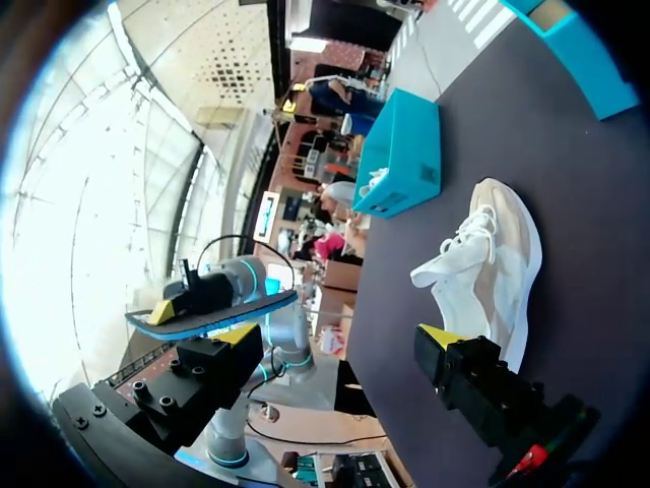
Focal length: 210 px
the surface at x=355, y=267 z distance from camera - 330.1 cm
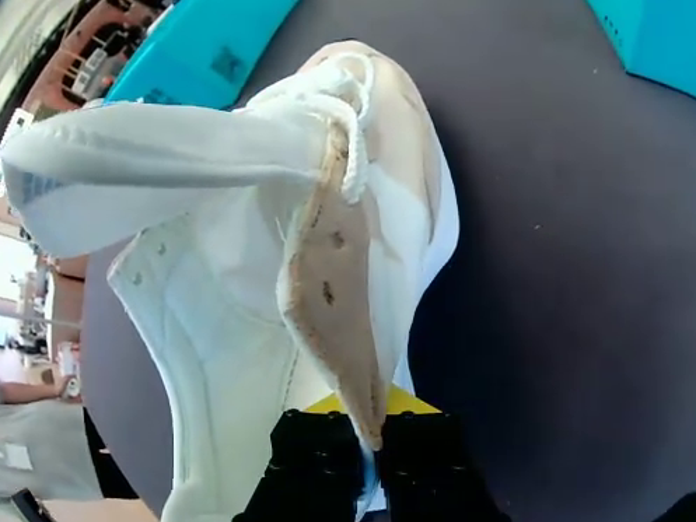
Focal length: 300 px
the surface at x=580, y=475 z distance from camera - 9.2 cm
